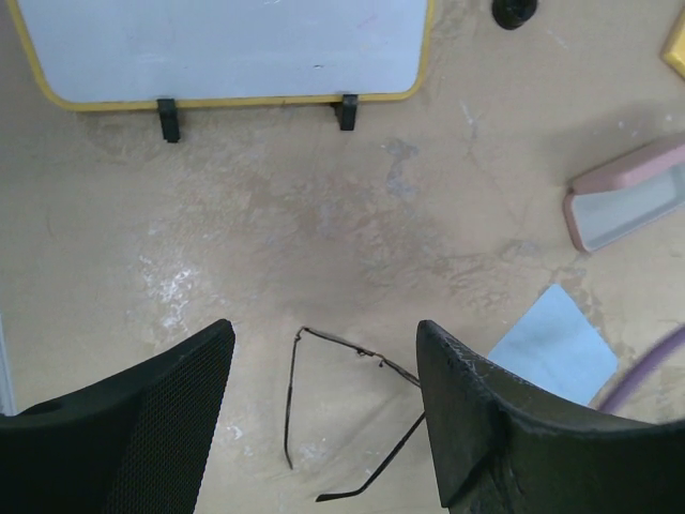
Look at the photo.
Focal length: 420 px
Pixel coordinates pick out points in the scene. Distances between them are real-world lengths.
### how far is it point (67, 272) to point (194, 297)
about 10.1 centimetres

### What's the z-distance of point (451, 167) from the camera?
about 42.0 centimetres

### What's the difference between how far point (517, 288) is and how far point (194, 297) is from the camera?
about 8.1 centimetres

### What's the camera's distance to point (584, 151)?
about 45.9 centimetres

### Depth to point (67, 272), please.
about 33.9 centimetres

